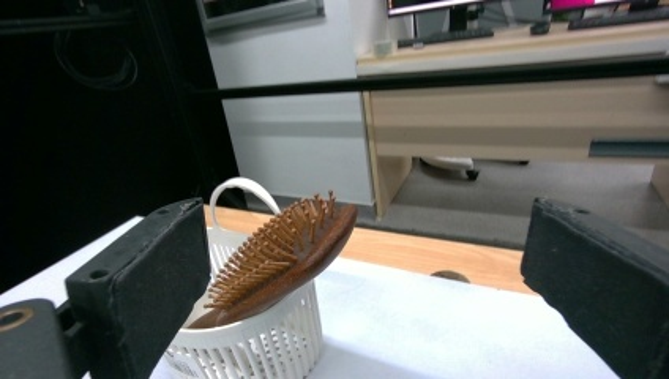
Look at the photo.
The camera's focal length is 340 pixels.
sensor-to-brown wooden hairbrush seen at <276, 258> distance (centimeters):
20.8
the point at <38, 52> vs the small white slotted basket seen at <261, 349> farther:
point at <38, 52>
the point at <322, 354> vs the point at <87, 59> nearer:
point at <322, 354>
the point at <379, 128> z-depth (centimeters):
147.7
